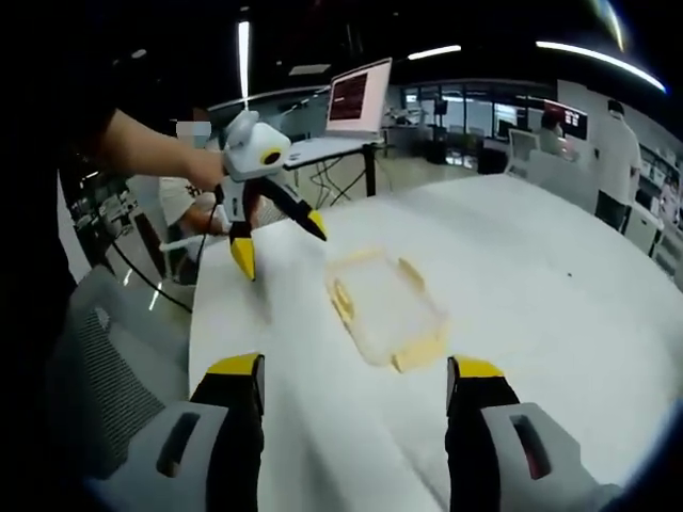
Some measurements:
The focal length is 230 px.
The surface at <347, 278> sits 327 millimeters from the camera.
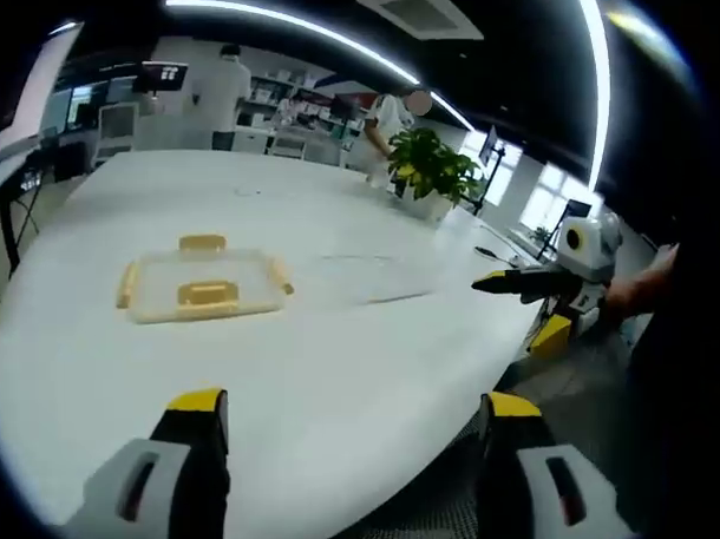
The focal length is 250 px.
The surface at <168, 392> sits 129 millimeters from the camera.
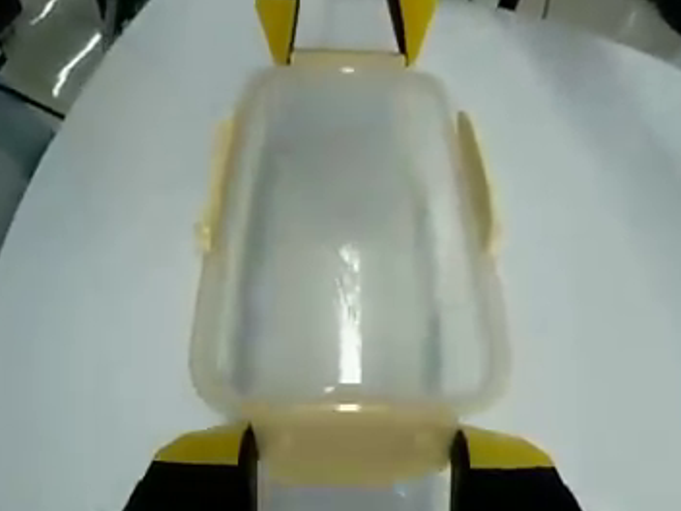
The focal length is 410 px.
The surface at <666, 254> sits 266 millimeters from the camera.
